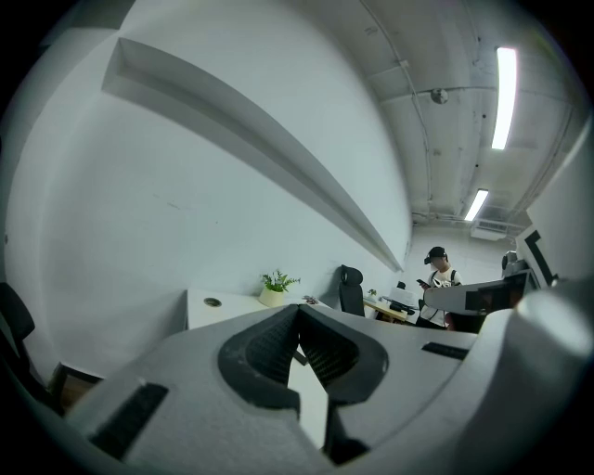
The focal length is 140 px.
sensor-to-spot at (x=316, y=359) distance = 0.081 m.
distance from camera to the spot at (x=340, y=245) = 1.152 m.
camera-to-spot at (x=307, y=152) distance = 0.581 m.
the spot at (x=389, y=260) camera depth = 2.537 m.
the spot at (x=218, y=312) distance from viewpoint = 0.408 m.
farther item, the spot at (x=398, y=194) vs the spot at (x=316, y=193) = The spot at (x=398, y=194).
